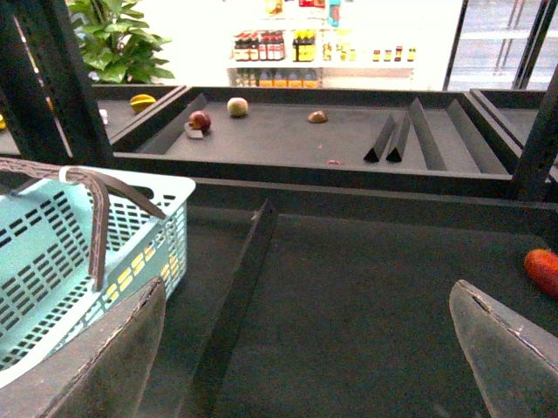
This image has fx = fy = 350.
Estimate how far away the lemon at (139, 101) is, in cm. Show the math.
Real size ≈ 9.8 cm
Opposite edges: (132, 107), (150, 95)
Size in the image = √((150 − 132)² + (107 − 95)²) = 22 px
Distance from the camera = focal length × real size ÷ size in the image = 350 × 9.8 ÷ 22 = 155.9 cm
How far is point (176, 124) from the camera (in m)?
1.320
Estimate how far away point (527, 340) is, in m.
0.073
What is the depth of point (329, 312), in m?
0.592
